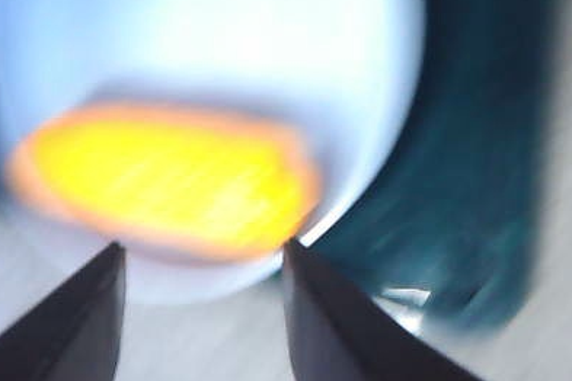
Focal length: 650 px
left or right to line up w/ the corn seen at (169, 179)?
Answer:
left
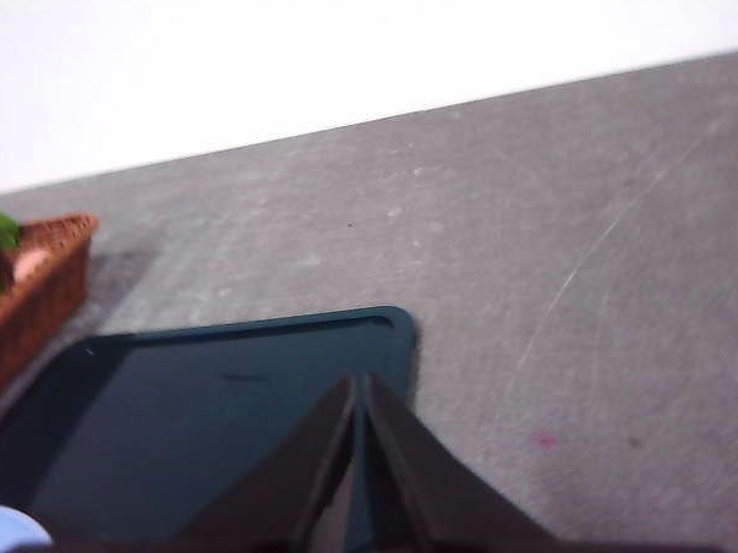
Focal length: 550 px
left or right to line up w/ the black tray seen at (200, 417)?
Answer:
left
